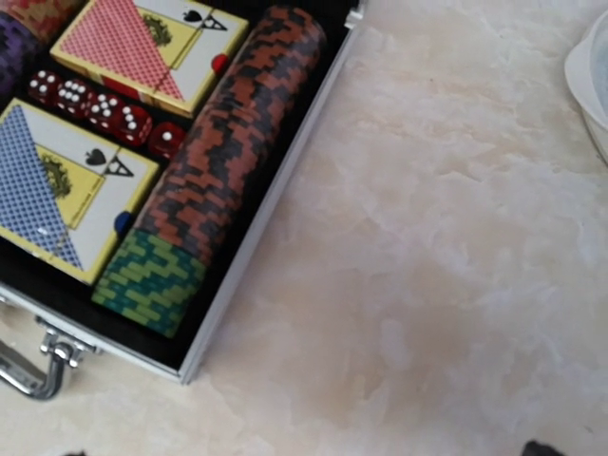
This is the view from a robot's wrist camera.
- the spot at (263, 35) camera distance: 23.2 cm
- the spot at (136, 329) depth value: 19.2 cm
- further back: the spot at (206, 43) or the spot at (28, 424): the spot at (206, 43)
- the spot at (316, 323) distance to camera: 23.6 cm
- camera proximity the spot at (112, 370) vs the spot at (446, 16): the spot at (112, 370)
